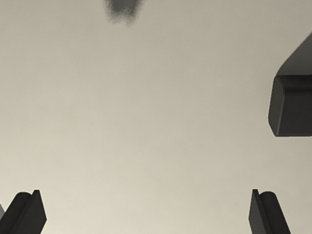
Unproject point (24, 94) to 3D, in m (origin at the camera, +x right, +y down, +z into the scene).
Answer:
(-0.067, -0.011, 0.175)

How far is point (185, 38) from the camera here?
15.5cm

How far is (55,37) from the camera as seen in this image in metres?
0.16

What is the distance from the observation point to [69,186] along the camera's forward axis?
0.674 feet

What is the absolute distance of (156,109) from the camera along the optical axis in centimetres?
17.5

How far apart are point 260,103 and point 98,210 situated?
12.2 centimetres

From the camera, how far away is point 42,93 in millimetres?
174

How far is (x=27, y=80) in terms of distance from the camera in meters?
0.17

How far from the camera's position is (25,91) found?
0.17 metres

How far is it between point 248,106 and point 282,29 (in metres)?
0.04

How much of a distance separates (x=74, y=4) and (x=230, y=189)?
5.31 inches

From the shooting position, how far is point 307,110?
150 mm

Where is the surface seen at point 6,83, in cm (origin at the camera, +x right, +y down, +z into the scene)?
(-7.4, -1.7, 17.2)

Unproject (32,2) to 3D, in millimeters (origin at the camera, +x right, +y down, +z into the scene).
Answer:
(-54, -51, 151)

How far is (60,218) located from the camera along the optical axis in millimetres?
220
